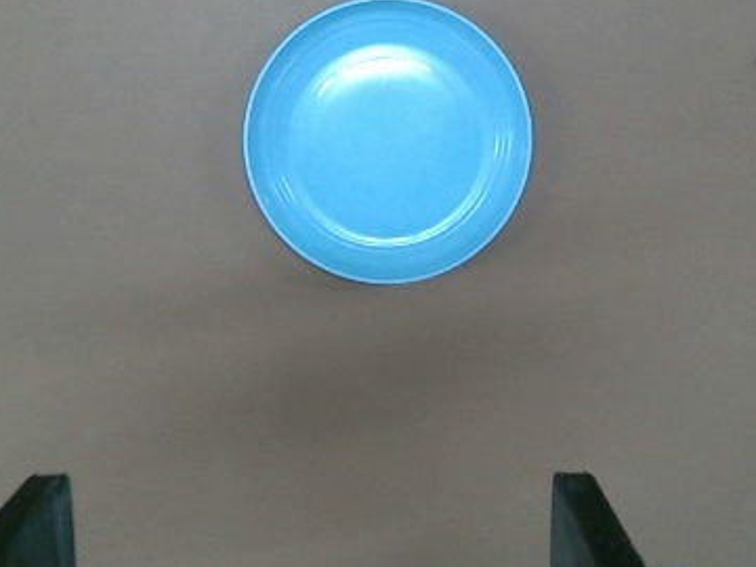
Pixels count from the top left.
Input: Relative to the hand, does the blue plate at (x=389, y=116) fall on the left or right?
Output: Right, I think.
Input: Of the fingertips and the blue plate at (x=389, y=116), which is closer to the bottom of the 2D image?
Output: The fingertips are closer to the bottom edge than the blue plate at (x=389, y=116).
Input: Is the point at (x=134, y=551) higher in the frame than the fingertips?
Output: No.
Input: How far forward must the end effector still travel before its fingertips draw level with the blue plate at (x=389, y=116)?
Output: 417 millimeters.
